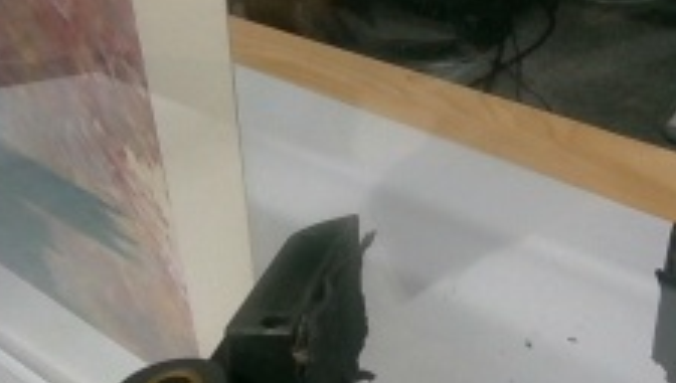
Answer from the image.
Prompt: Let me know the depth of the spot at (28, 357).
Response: Estimated at 11.8 inches.

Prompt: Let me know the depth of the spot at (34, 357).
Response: Estimated at 11.8 inches.

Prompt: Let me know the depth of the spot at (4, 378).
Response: Estimated at 11.5 inches.

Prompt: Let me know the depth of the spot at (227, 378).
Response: Estimated at 2.9 inches.

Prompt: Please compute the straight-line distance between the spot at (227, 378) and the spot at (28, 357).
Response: Roughly 10.3 inches in a straight line.

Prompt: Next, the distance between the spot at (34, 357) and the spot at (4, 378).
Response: Somewhere around 0.5 inches.

